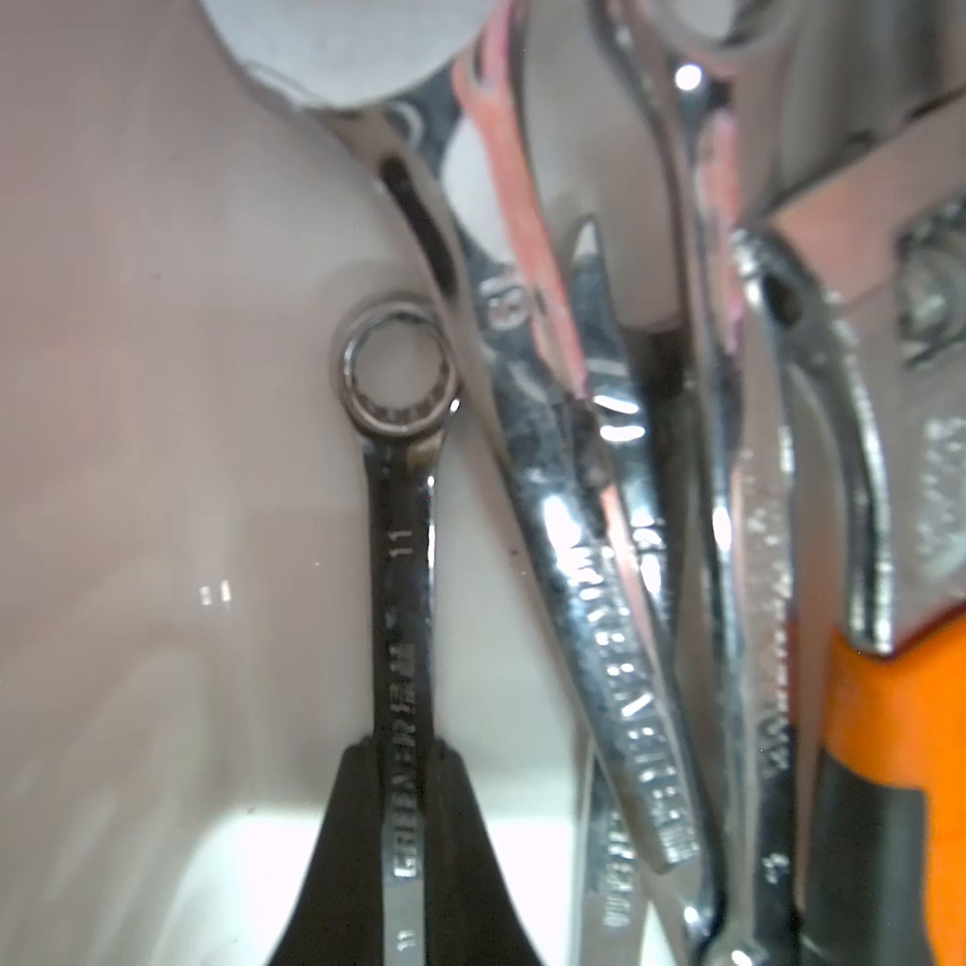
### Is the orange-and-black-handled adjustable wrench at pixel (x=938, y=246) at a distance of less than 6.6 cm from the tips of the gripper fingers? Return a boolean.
false

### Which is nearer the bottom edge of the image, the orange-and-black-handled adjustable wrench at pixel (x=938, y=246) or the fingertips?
the fingertips

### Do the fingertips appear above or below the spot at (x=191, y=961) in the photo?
above

